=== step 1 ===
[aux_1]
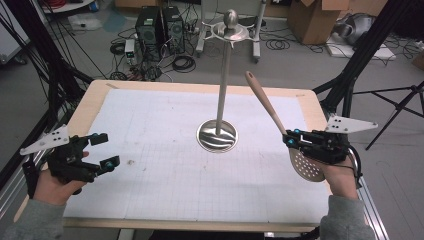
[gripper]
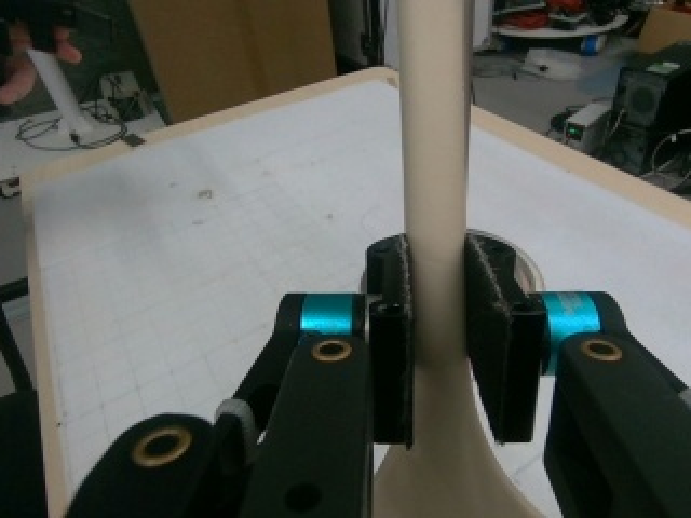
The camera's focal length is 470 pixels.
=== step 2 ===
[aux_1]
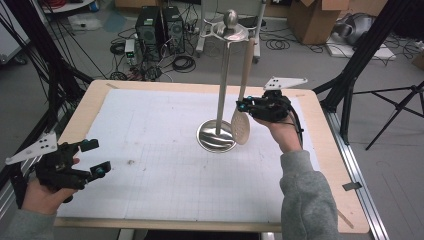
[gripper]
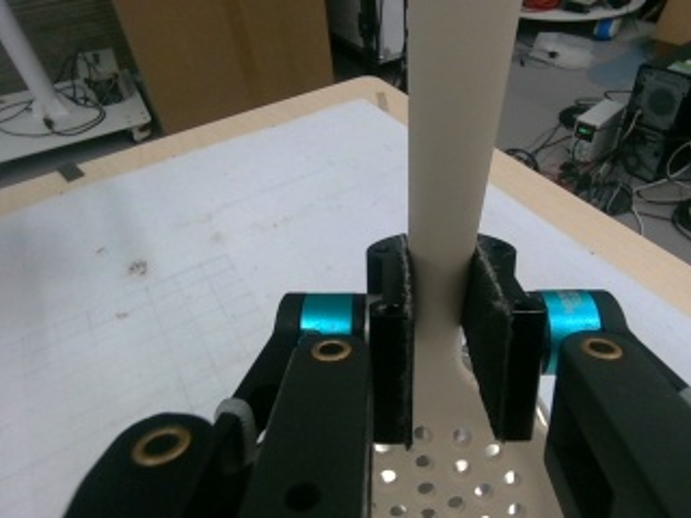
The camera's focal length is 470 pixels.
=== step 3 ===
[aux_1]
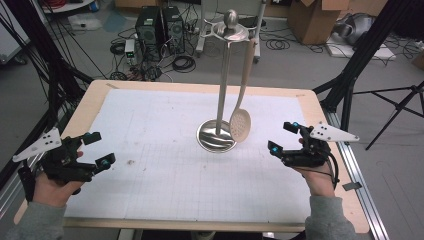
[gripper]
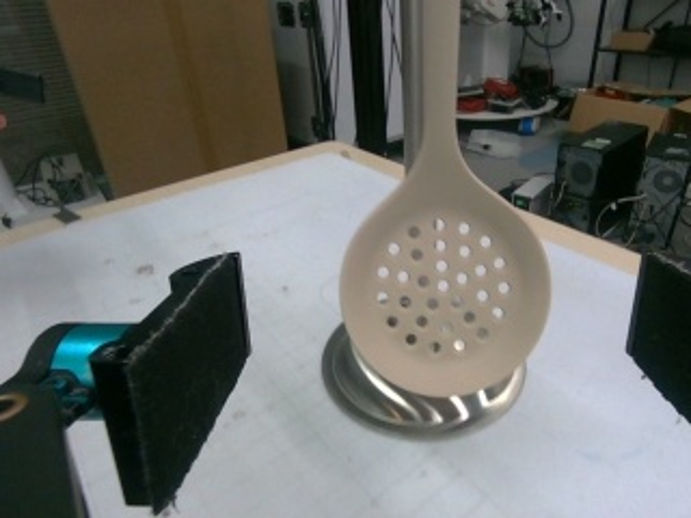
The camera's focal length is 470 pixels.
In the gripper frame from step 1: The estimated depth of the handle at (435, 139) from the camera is 0.09 m.
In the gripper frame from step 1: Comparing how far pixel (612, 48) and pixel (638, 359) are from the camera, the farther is pixel (612, 48).
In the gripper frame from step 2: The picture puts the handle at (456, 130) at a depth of 0.07 m.
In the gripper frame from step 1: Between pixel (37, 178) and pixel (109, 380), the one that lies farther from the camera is pixel (37, 178).
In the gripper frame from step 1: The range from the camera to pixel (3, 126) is 2.33 m.
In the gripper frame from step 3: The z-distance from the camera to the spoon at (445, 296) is 0.22 m.
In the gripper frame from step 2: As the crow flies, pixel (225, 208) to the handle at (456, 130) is 0.44 m.
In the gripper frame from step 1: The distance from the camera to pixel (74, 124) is 2.12 m.
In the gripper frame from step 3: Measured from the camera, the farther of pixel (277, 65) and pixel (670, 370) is pixel (277, 65).
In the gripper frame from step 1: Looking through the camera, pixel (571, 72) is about 2.40 m away.
